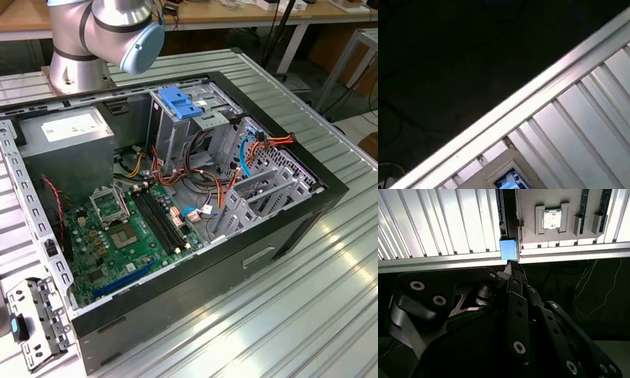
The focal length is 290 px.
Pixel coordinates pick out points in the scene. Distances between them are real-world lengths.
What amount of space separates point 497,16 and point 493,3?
5.9 cm

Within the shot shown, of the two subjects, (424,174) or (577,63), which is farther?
(577,63)

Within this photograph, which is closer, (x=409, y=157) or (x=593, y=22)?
(x=409, y=157)

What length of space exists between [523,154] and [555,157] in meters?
0.042

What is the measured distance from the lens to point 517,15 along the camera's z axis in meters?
1.258

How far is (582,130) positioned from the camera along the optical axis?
36.6 centimetres

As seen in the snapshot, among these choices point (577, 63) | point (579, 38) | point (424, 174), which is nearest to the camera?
point (424, 174)

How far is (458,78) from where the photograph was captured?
1215mm

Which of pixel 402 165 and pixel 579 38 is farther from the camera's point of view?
pixel 579 38

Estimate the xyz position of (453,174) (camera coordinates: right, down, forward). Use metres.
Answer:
(-0.064, 0.101, 0.357)

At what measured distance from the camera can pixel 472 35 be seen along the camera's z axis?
1.243m

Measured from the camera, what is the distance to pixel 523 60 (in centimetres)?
122.9

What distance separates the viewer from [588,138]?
14.35 inches

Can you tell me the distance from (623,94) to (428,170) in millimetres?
268

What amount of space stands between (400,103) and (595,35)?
38.82 inches

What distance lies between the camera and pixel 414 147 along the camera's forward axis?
117.5cm

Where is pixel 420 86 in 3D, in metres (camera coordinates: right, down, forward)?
(-0.340, -0.029, 1.210)

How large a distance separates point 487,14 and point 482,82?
0.288m

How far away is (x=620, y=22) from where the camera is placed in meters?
0.387

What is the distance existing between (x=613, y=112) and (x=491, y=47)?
0.912 meters

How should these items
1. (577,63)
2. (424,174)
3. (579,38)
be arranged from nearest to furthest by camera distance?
(424,174)
(577,63)
(579,38)

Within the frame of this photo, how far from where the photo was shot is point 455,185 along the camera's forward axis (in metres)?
0.352

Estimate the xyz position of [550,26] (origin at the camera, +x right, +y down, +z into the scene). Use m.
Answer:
(0.197, -0.283, 1.253)
